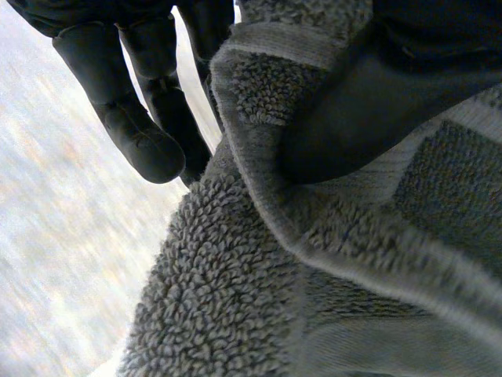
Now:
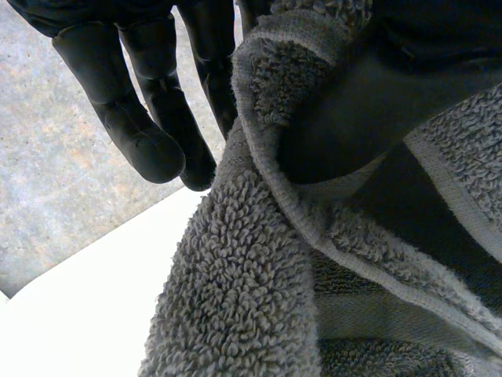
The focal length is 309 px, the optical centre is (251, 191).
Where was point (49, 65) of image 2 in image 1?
[91, 197]
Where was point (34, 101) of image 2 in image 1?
[77, 229]
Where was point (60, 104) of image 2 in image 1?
[98, 229]
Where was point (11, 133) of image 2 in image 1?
[54, 258]
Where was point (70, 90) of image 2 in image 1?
[107, 217]
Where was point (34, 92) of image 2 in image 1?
[77, 221]
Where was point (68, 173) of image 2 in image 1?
[100, 291]
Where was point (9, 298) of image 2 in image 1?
out of view
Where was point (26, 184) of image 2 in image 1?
[61, 304]
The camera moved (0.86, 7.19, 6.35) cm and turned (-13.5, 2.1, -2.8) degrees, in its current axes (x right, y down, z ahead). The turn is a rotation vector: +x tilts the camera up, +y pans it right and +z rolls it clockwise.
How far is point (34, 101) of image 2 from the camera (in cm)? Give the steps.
Same point in image 1: (77, 229)
Lens distortion: small
Without the rotation = (77, 229) rotated by (13.5, -2.1, 2.8) degrees = (61, 147)
Shift in y = 147 − 101 = 46 px
Pixels from centre = 147 − 191 = -44 px
Depth = (focal length × move down − pixels from centre × move ahead) ÷ shift = (309 × 7.19 − (-44) × 6.35) ÷ 46 = (2221.71 − (-279.4)) ÷ 46 = 2501.11 ÷ 46 = 54.4 cm
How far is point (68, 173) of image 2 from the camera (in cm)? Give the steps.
Same point in image 1: (100, 291)
Lens distortion: small
Without the rotation = (100, 291) rotated by (13.5, -2.1, 2.8) degrees = (90, 209)
Shift in y = 209 − 173 = 36 px
Pixels from centre = 209 − 191 = 18 px
Depth = (focal length × move down − pixels from centre × move ahead) ÷ shift = (309 × 7.19 − 18 × 6.35) ÷ 36 = (2221.71 − 114.3) ÷ 36 = 2107.41 ÷ 36 = 58.5 cm
